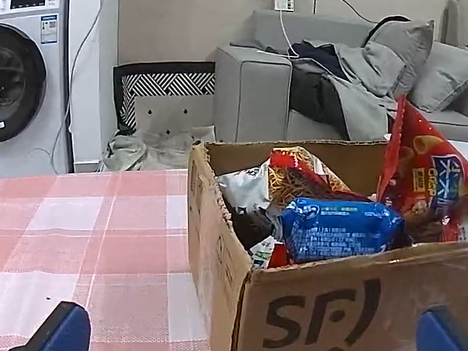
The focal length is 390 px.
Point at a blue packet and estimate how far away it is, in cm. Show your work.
Pixel: (341, 230)
Edges: (281, 233), (401, 217)
Span in pixels = √((401 - 281)² + (233 - 217)²) = 121 px
True span ≈ 6.8 cm
Distance from the camera = focal length · true span / span in pixels = 390 · 6.8 / 121 = 21.9 cm
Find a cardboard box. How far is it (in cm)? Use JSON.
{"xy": [364, 322], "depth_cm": 20.5}
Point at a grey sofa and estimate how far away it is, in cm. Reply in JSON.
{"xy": [253, 98], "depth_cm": 163.3}
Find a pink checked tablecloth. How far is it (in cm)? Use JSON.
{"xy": [111, 277], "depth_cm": 35.5}
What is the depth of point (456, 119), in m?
1.885
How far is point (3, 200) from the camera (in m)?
0.476
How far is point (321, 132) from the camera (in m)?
1.726
